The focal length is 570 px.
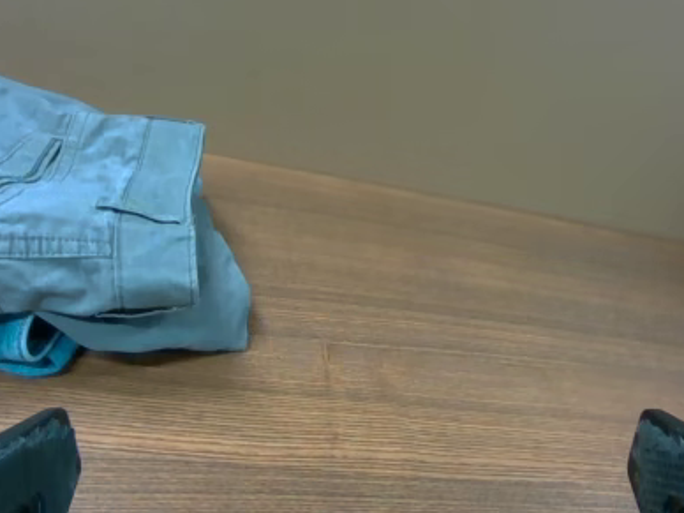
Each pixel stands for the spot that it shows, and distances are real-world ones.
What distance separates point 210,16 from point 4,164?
0.824ft

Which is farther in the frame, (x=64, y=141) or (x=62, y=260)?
(x=64, y=141)

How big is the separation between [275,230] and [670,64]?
1.513ft

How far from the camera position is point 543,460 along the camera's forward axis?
0.349 m

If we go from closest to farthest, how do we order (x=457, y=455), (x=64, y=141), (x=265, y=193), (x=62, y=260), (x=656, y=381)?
(x=62, y=260), (x=457, y=455), (x=64, y=141), (x=656, y=381), (x=265, y=193)

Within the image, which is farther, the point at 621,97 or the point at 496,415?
the point at 621,97

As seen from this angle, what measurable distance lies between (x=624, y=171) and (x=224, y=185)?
0.465m

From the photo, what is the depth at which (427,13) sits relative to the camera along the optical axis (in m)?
0.542

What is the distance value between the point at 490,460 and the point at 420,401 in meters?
0.055

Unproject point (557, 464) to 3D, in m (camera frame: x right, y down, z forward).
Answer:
(0.132, 0.127, 0.349)

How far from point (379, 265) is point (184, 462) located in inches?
9.92

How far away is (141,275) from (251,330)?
0.374 ft

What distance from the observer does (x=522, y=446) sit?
35.5cm

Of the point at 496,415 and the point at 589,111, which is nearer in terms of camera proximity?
the point at 496,415

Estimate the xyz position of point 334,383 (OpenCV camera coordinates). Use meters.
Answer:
(-0.005, 0.079, 0.360)

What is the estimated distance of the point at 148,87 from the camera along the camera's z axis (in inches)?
21.95

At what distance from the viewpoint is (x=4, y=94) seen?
400 mm

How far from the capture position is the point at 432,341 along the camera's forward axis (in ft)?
1.386

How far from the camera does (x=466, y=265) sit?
1.751ft

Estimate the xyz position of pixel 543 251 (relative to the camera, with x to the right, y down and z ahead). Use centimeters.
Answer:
(21.6, -0.6, 60.4)

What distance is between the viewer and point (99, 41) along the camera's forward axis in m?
0.529

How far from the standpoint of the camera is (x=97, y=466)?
0.275 metres

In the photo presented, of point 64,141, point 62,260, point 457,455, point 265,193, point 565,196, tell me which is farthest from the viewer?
point 565,196
